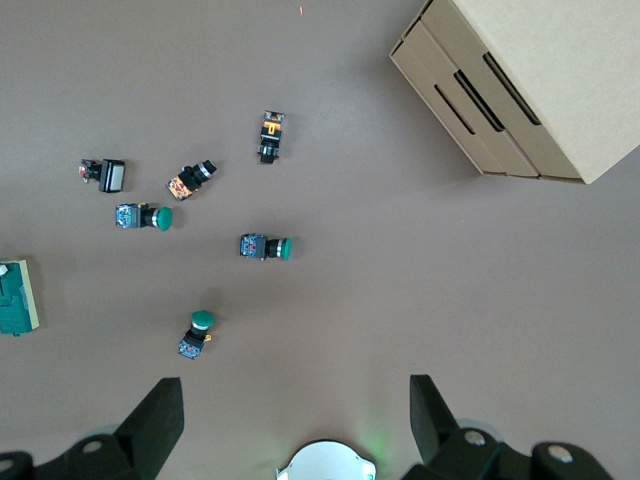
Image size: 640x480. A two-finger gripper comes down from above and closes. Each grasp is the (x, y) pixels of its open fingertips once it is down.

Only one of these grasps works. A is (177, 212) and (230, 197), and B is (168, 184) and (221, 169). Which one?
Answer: B

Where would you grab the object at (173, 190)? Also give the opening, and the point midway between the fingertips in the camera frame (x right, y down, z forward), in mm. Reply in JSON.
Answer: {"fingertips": [[181, 163], [206, 191]], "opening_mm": 56, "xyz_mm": [-203, -101, 611]}

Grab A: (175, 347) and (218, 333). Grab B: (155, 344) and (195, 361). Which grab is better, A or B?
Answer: A

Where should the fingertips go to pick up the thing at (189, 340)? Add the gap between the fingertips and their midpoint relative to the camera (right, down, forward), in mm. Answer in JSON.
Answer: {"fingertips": [[183, 325], [215, 339]], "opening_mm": 59, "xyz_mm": [-211, 156, 664]}

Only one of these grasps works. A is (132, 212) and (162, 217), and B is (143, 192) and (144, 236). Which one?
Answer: B

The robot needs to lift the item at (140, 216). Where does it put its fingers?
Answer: [[147, 197], [147, 231]]

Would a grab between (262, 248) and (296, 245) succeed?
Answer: No

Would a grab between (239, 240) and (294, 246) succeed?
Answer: Yes

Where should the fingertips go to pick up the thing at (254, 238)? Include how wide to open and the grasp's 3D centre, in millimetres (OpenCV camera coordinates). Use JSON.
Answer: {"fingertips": [[265, 261], [267, 228]], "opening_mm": 57, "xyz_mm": [-92, 6, 636]}

